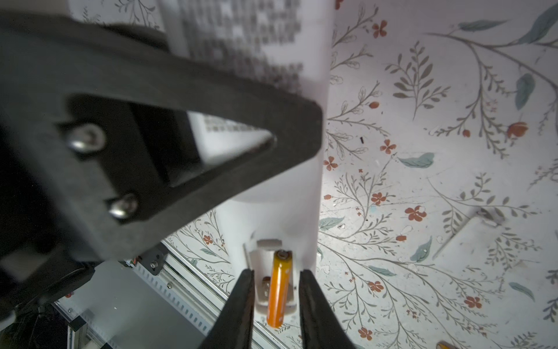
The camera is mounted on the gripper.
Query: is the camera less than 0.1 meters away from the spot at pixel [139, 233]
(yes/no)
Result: Yes
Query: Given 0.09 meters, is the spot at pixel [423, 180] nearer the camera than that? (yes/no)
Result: No
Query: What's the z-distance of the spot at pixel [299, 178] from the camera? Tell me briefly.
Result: The distance between the lens and the spot at pixel [299, 178] is 0.074 meters.
